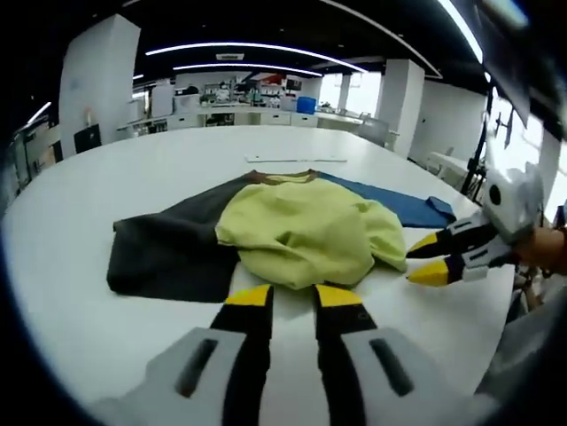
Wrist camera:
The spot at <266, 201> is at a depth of 26.5 cm.
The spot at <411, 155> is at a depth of 394.6 cm.
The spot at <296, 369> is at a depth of 9.9 cm.
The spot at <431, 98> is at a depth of 296.7 cm.
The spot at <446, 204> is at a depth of 35.5 cm.
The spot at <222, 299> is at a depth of 14.4 cm.
